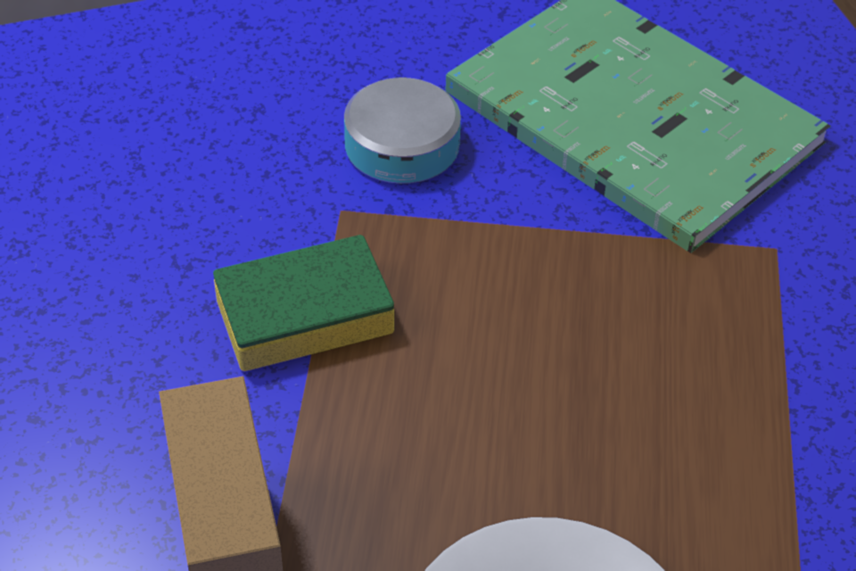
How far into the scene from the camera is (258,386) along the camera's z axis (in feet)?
3.148

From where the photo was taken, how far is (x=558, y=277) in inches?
40.43

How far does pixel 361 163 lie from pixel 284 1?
0.217 metres

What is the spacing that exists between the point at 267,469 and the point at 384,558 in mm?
96

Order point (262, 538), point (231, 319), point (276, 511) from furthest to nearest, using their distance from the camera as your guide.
point (231, 319) > point (276, 511) > point (262, 538)

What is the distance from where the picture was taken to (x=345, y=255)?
39.21 inches

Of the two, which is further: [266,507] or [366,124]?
[366,124]

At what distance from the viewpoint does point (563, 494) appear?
90.8 cm

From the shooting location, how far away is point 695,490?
912 mm

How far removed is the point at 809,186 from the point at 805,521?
0.293m

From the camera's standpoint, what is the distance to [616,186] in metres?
1.065

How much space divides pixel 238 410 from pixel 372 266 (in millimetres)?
194

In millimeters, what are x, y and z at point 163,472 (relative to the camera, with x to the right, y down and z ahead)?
(-162, 114, 914)

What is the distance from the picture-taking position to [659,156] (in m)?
1.086

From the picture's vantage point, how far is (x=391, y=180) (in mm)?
1080

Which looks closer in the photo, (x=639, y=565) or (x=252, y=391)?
(x=639, y=565)

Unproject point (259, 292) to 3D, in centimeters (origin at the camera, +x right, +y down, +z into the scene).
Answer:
(-10.9, 0.4, 97.3)
